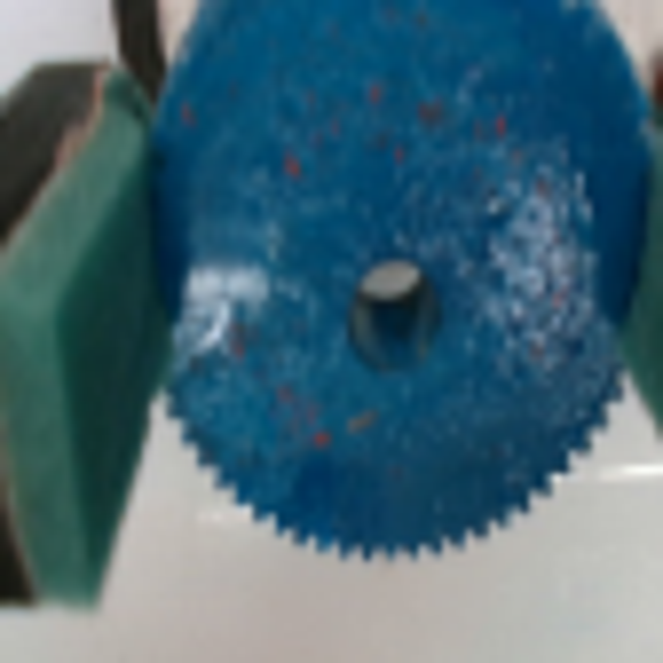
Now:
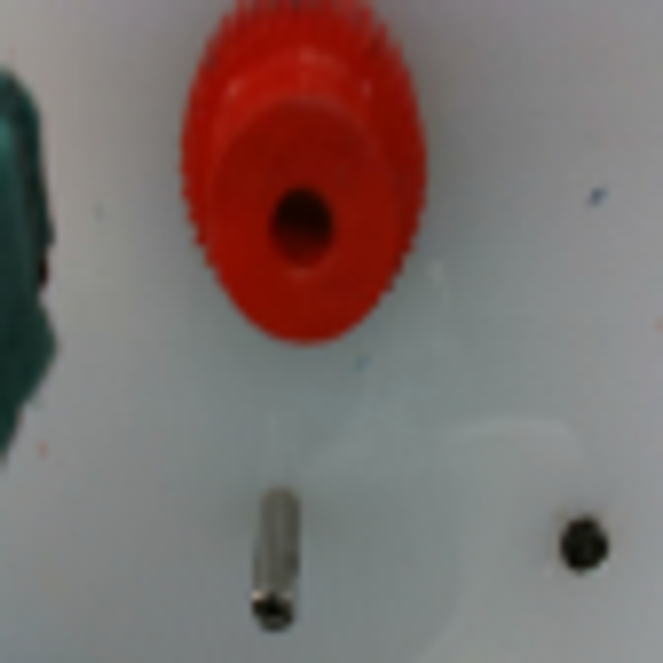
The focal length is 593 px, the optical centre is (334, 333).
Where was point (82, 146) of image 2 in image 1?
out of view
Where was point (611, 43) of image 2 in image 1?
out of view
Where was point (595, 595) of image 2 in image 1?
out of view
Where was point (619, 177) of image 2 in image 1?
out of view
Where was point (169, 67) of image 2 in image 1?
out of view
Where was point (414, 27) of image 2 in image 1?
out of view
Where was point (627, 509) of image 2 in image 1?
out of view
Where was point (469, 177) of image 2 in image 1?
out of view
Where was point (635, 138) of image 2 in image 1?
out of view
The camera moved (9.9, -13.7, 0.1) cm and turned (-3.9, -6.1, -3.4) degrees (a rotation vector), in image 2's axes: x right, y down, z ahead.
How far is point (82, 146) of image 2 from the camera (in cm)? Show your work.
Match in image 1: out of view, so can't triangulate
Depth ≈ 26.0 cm
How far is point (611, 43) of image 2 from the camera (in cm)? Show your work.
Match in image 1: out of view, so can't triangulate
Depth ≈ 22.5 cm
